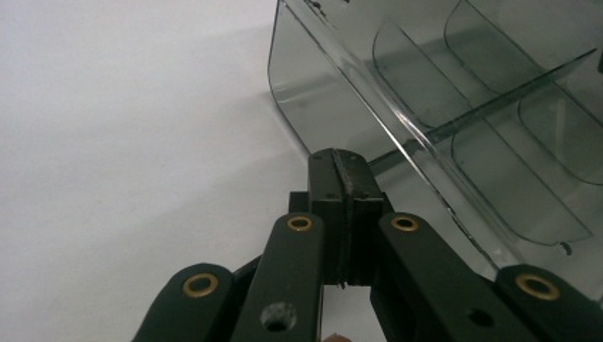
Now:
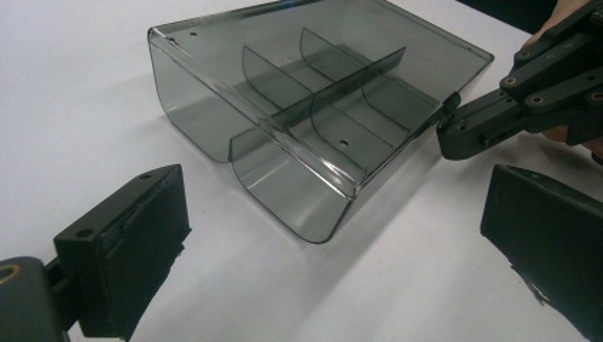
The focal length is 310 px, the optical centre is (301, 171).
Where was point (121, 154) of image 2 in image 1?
[211, 138]
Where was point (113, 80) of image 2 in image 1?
[213, 28]
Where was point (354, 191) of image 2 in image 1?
moved
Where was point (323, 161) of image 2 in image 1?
moved
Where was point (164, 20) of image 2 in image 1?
out of view
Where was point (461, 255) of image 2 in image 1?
out of view
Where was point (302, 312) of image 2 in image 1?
out of view
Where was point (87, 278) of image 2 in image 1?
on the gripper
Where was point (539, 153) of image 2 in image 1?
out of view
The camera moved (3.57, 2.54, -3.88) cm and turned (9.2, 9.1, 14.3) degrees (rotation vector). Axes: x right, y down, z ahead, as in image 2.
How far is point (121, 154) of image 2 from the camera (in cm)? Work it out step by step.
Same point in image 1: (211, 138)
Lens distortion: small
Corrected for the turn = (211, 138) rotated by (-9.2, -9.1, -14.3) degrees = (155, 218)
Disparity in y = 218 - 154 = 64 px
Pixels from centre = 218 - 171 = 47 px
Depth = (focal length × move down - pixels from centre × move ahead) / disparity = (310 × 2.54 - 47 × (-3.88)) / 64 = (787.4 - (-182.36)) / 64 = 969.76 / 64 = 15.2 cm
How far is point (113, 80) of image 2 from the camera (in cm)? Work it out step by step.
Same point in image 1: (213, 28)
Lens distortion: small
Corrected for the turn = (213, 28) rotated by (-9.2, -9.1, -14.3) degrees = (136, 109)
Disparity in y = 109 - 80 = 29 px
Pixels from centre = 109 - 171 = -62 px
Depth = (focal length × move down - pixels from centre × move ahead) / disparity = (310 × 2.54 - (-62) × (-3.88)) / 29 = (787.4 - 240.56) / 29 = 546.84 / 29 = 18.9 cm
